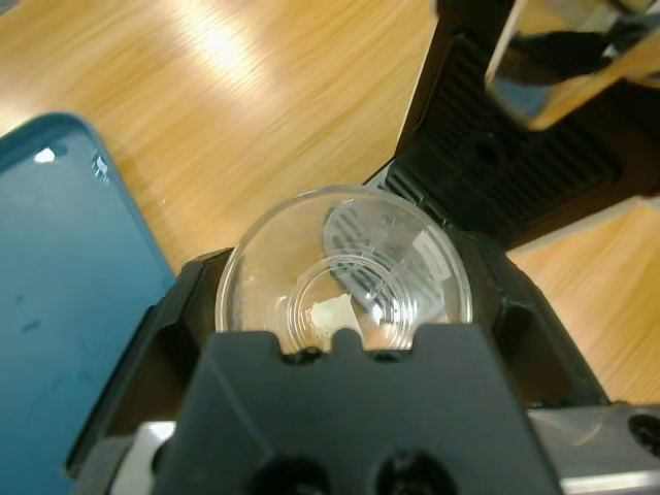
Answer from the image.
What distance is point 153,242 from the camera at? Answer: Looks like 189 mm.
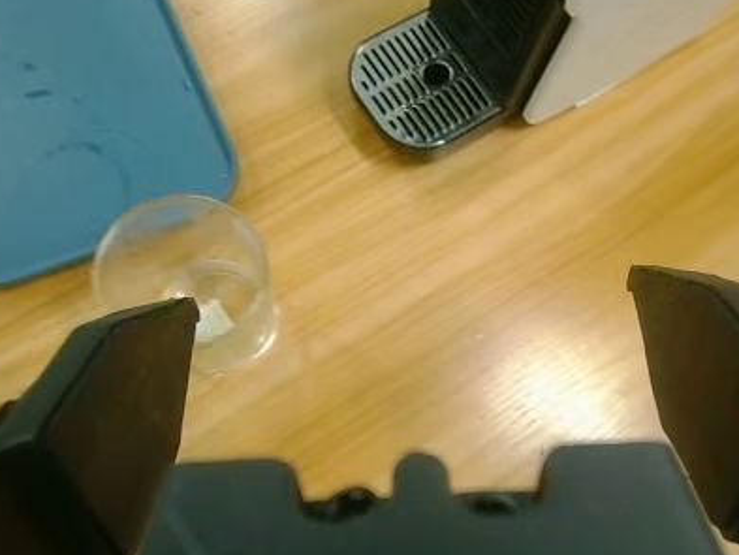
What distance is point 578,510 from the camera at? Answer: Looks like 48 mm.
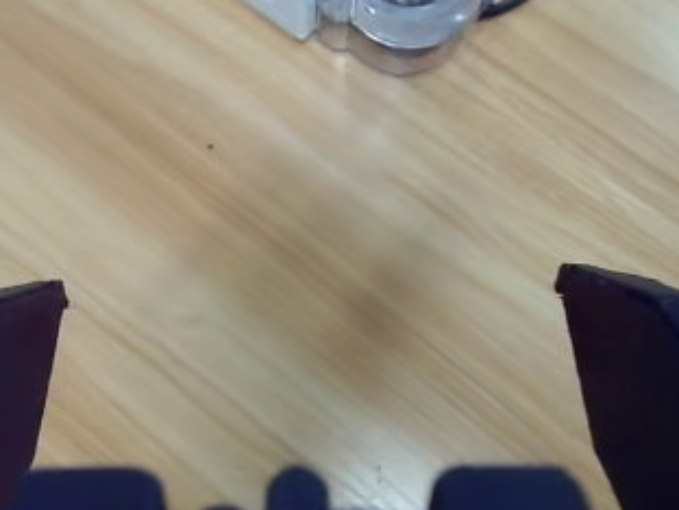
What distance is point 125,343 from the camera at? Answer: Looks like 310 mm.
